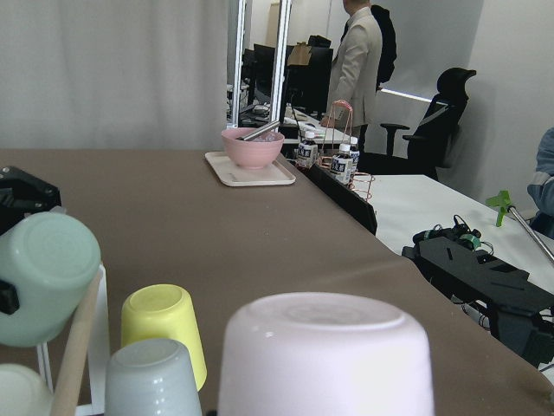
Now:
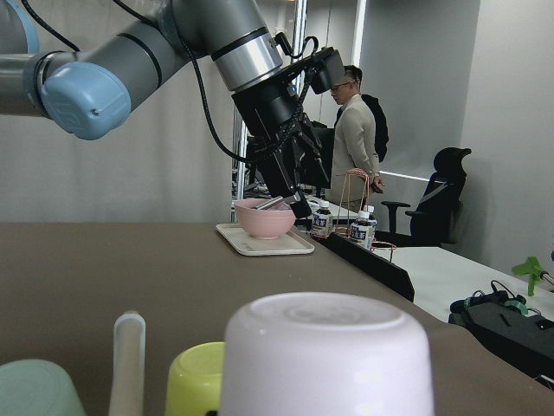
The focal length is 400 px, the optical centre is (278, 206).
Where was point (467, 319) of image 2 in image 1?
[417, 252]
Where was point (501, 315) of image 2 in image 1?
[448, 249]
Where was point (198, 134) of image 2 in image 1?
[191, 55]
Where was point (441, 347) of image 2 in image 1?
[386, 277]
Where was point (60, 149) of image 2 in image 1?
[53, 70]
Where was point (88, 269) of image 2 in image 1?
[83, 198]
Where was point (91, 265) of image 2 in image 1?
[86, 194]
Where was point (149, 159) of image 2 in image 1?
[142, 81]
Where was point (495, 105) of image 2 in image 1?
[508, 22]
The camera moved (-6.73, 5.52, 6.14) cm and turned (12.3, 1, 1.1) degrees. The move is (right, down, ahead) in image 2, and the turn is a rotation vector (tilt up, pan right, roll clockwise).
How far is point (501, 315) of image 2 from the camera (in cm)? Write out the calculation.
Match in image 1: (448, 249)
Lens distortion: small
Without the rotation = (448, 249) rotated by (-12.3, -1, -1.1) degrees = (449, 335)
Parallax in x = 449 - 501 = -52 px
Pixels from centre = 449 - 278 = 171 px
Depth = (focal length * move right - pixels from centre * move ahead) / parallax = (400 * (-6.73) - 171 * 6.14) / (-52) = (-2692 - 1049.94) / (-52) = -3741.94 / (-52) = 72.0 cm
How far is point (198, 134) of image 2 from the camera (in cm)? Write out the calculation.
Match in image 1: (191, 55)
Lens distortion: small
Without the rotation = (191, 55) rotated by (-12.3, -1, -1.1) degrees = (187, 148)
Parallax in y = 148 - 134 = 14 px
Pixels from centre = 148 - 206 = -58 px
Depth = (focal length * move down - pixels from centre * move ahead) / parallax = (400 * 5.52 - (-58) * 6.14) / 14 = (2208 - (-356.12)) / 14 = 2564.12 / 14 = 183.2 cm
